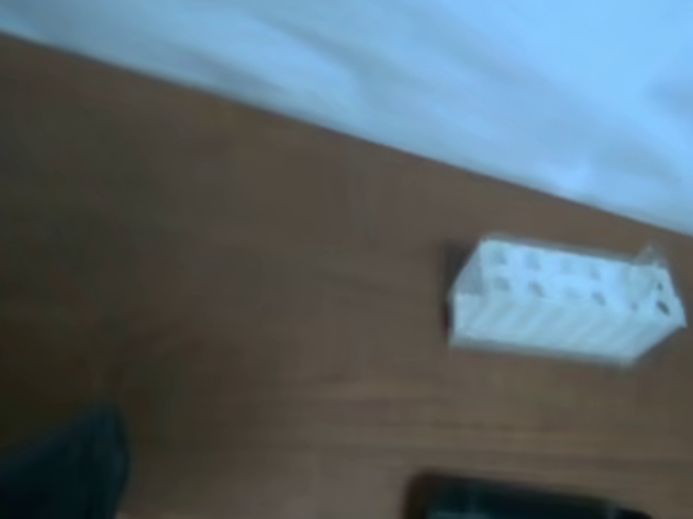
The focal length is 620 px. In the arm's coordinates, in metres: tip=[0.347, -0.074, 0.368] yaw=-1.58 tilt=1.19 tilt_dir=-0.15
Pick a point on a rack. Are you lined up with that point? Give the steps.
Rack: pixel (567, 299)
Where the gripper would land, going straight down: below the picture
Gap right in the picture ≈ 0.199 m
Gap up in the picture ≈ 0.240 m
Picture right, in the arm's axes = (cos(yaw), sin(yaw)) = (cos(-1.58), sin(-1.58)) = (-0.009, -1.000)
Picture up, in the arm's axes = (-sin(yaw), cos(yaw)) = (1.000, -0.009)
Move = gap right × picture right + gap up × picture up = 0.199 × (-0.009, -1.000) + 0.240 × (1.000, -0.009) = (0.238, -0.201) m
Target = tip + move = (0.347, -0.074) + (0.238, -0.201) = (0.585, -0.275) m
Length of the move = √(0.238² + (-0.201)²) = 0.312 m
Lined up (within 0.02 m)? 0.312 ≥ 0.02, so no
